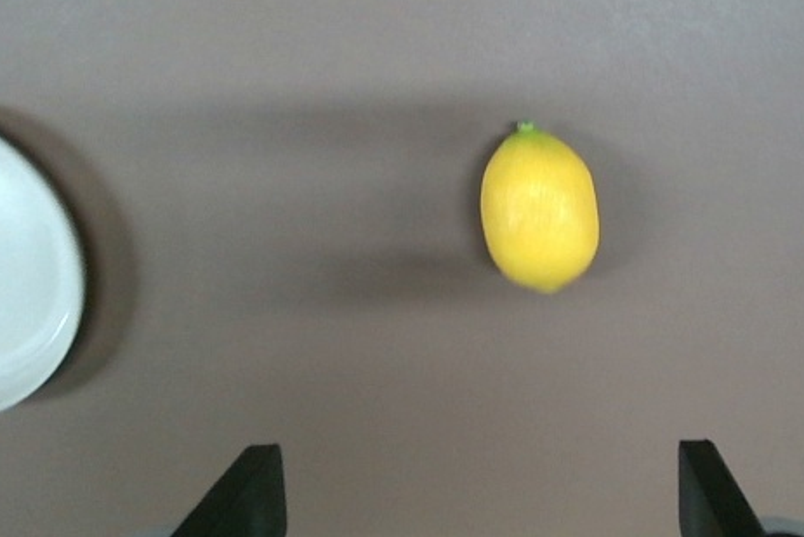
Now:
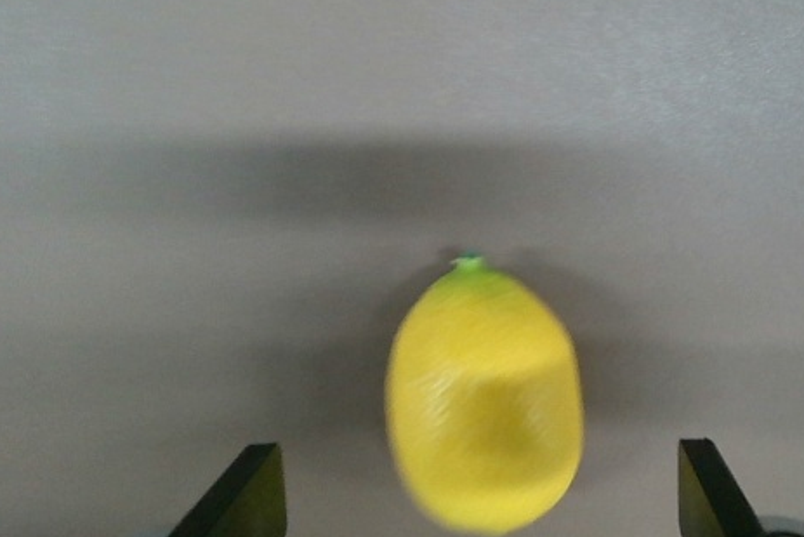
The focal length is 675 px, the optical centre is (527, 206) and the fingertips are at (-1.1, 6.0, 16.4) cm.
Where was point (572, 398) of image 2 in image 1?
[592, 207]
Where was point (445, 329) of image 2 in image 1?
[514, 163]
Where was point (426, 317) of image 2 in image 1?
[502, 156]
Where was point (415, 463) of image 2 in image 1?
[498, 241]
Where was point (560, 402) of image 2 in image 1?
[585, 206]
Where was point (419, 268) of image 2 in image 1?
[493, 136]
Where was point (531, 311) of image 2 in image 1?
[566, 154]
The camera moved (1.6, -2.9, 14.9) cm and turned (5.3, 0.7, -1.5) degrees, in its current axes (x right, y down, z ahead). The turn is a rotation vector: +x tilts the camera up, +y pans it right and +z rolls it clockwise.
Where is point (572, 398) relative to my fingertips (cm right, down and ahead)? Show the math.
Same point in image 1: (592, 207)
Lens distortion: small
With the camera's turn undone = (592, 207) rotated by (-5.3, -0.7, 1.5) degrees = (583, 271)
Disparity in y = 271 − 398 = -127 px
Pixels from centre = 271 − 206 = 65 px
Depth = (focal length × move down − pixels from centre × move ahead) / disparity = (675 × (-2.9) − 65 × 14.9) / (-127) = (-1957.5 − 968.5) / (-127) = -2926 / (-127) = 23.0 cm
Right of the camera = (x − centre x) × depth / focal length = (572 − 527) × 23.0 / 675 = 1.5 cm
Down from the camera = (y − centre y) × depth / focal length = (398 − 206) × 23.0 / 675 = 6.5 cm
From the fingertips = (right, down, depth) − fingertips = (1.5, 6.5, 23.0) − (-1.1, 6.0, 16.4) = (2.6, 0.5, 6.6) cm
If I closed now, would that point be between the fingertips? no
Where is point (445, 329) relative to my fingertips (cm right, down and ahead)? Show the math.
Same point in image 1: (514, 163)
Lens distortion: small
With the camera's turn undone = (514, 163) rotated by (-5.3, -0.7, 1.5) degrees = (506, 225)
Disparity in y = 225 − 329 = -104 px
Pixels from centre = 225 − 206 = 19 px
Depth = (focal length × move down − pixels from centre × move ahead) / disparity = (675 × (-2.9) − 19 × 14.9) / (-104) = (-1957.5 − 283.1) / (-104) = -2240.6 / (-104) = 21.5 cm
Right of the camera = (x − centre x) × depth / focal length = (445 − 527) × 21.5 / 675 = -2.6 cm
Down from the camera = (y − centre y) × depth / focal length = (329 − 206) × 21.5 / 675 = 3.9 cm
From the fingertips = (right, down, depth) − fingertips = (-2.6, 3.9, 21.5) − (-1.1, 6.0, 16.4) = (-1.5, -2.1, 5.1) cm
If I closed now, would that point be between the fingertips? no
